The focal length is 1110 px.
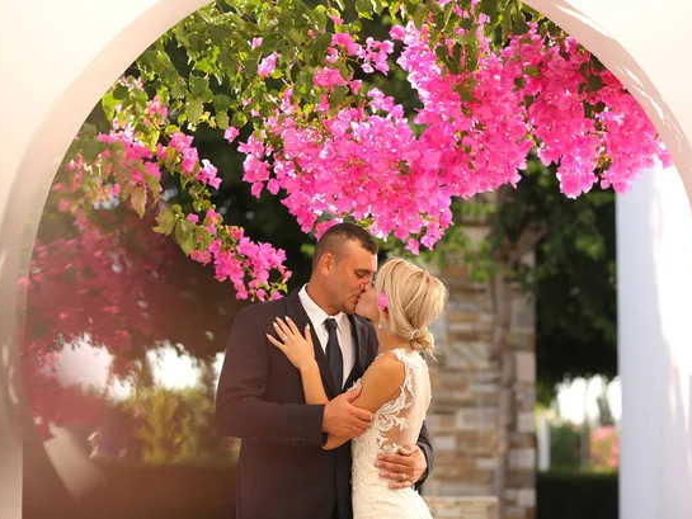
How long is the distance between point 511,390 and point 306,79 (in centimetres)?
664

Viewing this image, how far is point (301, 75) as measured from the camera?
3.75 meters

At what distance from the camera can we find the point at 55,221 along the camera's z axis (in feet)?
18.0

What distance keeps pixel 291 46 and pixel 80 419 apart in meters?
4.38

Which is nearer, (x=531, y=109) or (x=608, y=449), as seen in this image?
(x=531, y=109)

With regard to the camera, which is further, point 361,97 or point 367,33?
point 367,33

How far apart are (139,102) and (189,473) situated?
4966 mm

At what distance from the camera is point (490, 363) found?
9.45 metres

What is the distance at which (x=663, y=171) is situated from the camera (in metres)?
6.00

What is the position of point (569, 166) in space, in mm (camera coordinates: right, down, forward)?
(883, -366, 4394)

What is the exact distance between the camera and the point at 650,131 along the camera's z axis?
410 centimetres

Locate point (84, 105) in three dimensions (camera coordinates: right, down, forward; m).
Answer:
(-0.66, -0.39, 2.80)

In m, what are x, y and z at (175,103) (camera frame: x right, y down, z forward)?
(-0.68, -0.62, 4.40)

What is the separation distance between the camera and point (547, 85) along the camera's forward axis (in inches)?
156

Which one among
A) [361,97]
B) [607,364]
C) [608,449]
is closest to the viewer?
[361,97]

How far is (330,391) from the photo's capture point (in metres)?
3.64

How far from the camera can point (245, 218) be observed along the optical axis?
9.46m

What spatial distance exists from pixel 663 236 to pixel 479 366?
3223 mm

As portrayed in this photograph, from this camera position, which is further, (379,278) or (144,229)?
(144,229)

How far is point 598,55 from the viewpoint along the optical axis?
2922 mm

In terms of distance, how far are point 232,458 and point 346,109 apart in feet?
16.0

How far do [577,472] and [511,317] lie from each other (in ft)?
14.0

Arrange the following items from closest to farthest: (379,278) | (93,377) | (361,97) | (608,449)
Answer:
(379,278) → (361,97) → (93,377) → (608,449)
